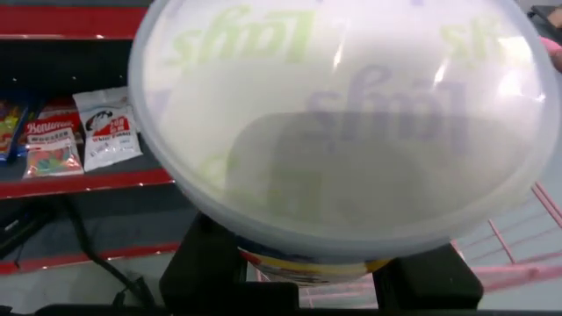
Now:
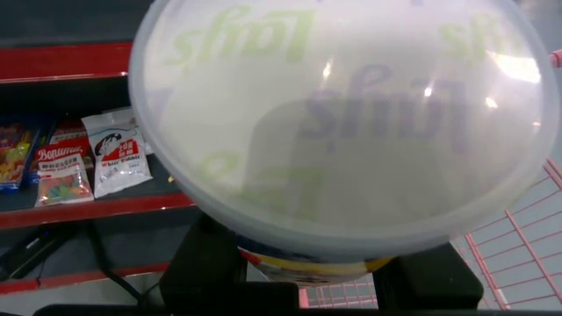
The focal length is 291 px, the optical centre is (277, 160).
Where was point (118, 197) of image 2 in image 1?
[108, 171]
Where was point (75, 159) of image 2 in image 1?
[65, 133]
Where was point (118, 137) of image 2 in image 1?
[110, 114]
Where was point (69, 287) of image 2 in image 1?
[49, 270]
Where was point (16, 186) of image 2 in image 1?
[4, 158]
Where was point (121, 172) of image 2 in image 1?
[112, 147]
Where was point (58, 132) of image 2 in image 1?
[47, 109]
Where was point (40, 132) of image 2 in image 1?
[29, 108]
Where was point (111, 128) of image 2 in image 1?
[102, 106]
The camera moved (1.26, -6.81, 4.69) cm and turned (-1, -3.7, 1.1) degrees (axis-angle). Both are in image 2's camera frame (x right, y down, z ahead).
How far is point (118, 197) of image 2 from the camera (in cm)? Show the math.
Match in image 1: (108, 171)
Lens distortion: small
Without the rotation = (108, 171) rotated by (1, 3.7, -1.1) degrees = (133, 169)
Disparity in y = 169 - 197 = -28 px
Pixels from centre = 169 - 160 = 9 px
Depth = (focal length × move down - pixels from centre × move ahead) / disparity = (291 × (-6.81) - 9 × 4.69) / (-28) = (-1981.71 - 42.21) / (-28) = -2023.92 / (-28) = 72.3 cm
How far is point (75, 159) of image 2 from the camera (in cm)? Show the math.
Match in image 1: (65, 133)
Lens distortion: small
Without the rotation = (65, 133) rotated by (1, 3.7, -1.1) degrees = (92, 133)
Disparity in y = 133 - 159 = -26 px
Pixels from centre = 133 - 160 = -27 px
Depth = (focal length × move down - pixels from centre × move ahead) / disparity = (291 × (-6.81) - (-27) × 4.69) / (-26) = (-1981.71 - (-126.63)) / (-26) = -1855.08 / (-26) = 71.3 cm
